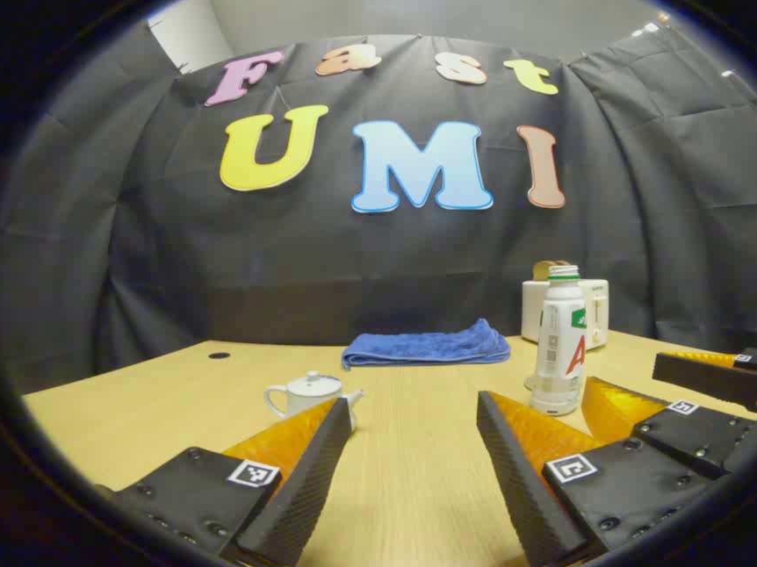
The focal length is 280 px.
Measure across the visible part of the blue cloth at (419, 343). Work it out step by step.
Real size ≈ 36.3 cm
Edge pixels: (347, 347), (505, 340)
Size in the image = √((505 − 347)² + (347 − 340)²) = 158 px
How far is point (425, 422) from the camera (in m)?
0.32
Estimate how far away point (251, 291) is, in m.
0.71
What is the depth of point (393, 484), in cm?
19.2
